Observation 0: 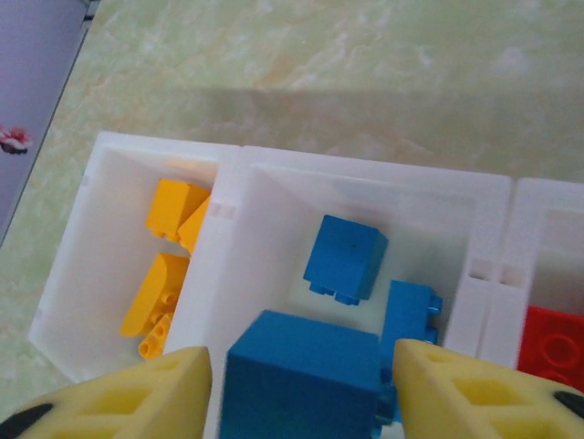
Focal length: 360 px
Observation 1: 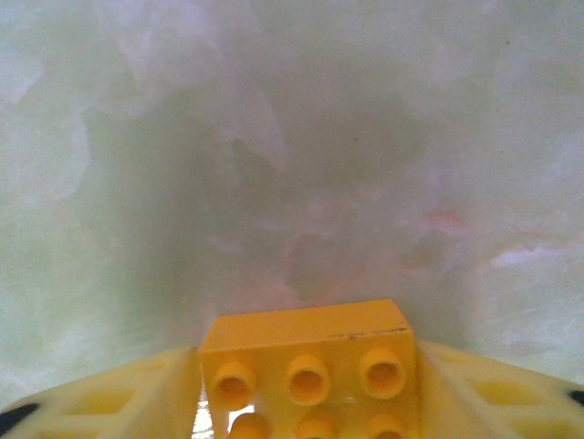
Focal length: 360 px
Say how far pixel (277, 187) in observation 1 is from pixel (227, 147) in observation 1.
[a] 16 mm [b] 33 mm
a
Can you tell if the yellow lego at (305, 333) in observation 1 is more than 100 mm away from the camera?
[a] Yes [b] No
b
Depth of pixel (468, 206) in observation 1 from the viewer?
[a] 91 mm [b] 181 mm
a
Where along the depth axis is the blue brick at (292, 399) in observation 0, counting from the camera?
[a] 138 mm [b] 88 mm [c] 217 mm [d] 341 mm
b
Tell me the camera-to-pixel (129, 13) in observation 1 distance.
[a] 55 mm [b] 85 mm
b
